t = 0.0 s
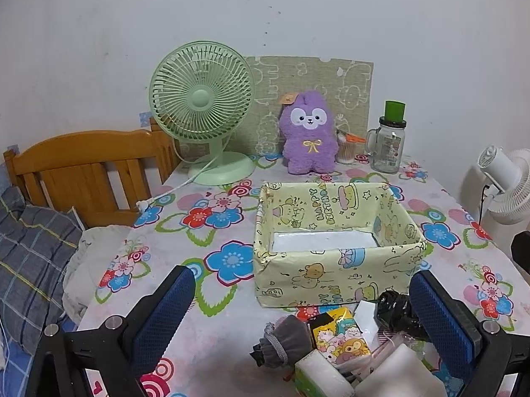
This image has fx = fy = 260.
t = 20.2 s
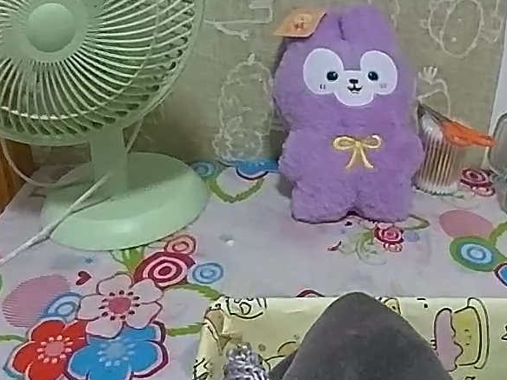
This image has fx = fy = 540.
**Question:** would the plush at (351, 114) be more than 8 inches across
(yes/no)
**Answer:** no

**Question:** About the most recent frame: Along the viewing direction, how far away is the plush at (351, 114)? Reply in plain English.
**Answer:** The depth is 18.6 inches.

